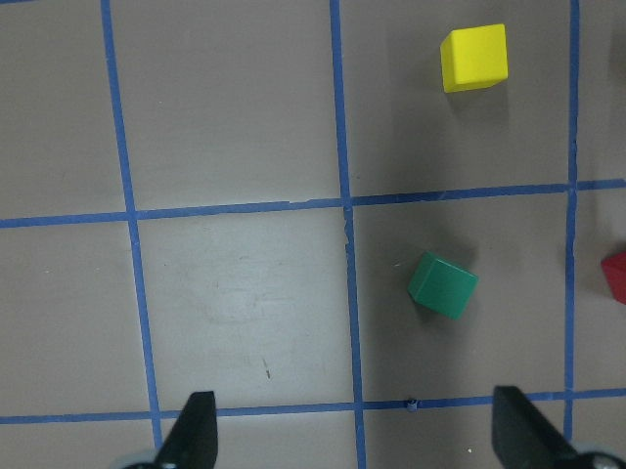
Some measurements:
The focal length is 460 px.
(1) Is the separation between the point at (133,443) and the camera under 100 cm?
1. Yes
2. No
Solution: 1. Yes
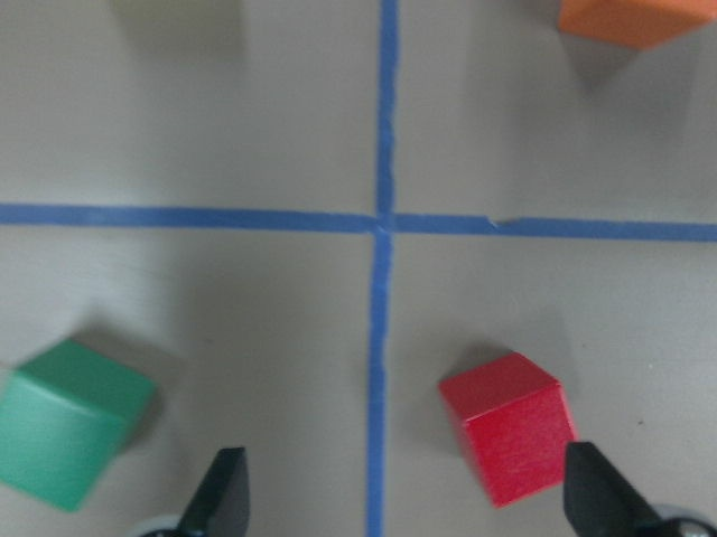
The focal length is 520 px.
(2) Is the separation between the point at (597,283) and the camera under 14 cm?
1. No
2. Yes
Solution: 1. No
